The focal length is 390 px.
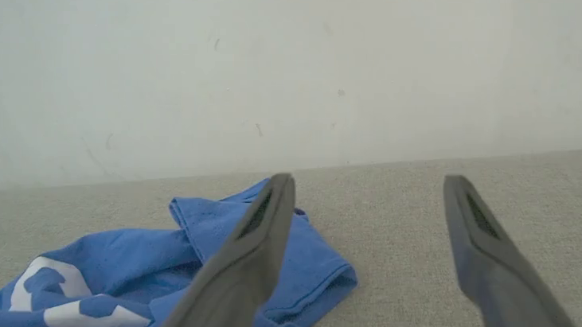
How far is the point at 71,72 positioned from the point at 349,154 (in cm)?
39.2

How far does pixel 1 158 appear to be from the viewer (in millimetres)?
687

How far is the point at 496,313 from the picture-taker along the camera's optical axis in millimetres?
67

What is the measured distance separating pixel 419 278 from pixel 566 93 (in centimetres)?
38.2

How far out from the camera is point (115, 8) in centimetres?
52.5

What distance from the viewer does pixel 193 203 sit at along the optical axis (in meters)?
0.291

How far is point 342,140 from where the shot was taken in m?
0.559

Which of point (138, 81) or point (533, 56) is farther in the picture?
point (138, 81)

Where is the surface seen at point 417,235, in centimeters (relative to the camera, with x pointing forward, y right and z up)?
(29.2, 9.5, -5.5)

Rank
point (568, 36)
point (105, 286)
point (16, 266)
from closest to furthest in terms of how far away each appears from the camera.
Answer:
1. point (105, 286)
2. point (16, 266)
3. point (568, 36)

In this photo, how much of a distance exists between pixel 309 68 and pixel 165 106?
21.0 cm

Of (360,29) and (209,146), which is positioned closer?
(360,29)

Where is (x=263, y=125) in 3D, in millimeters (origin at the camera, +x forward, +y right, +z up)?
(570, -37, 54)

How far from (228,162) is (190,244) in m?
0.349

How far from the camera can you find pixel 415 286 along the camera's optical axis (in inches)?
9.80

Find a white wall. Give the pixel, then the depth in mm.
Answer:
(373, 10), 460 mm

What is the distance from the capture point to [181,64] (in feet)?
1.792

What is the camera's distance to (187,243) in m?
0.273
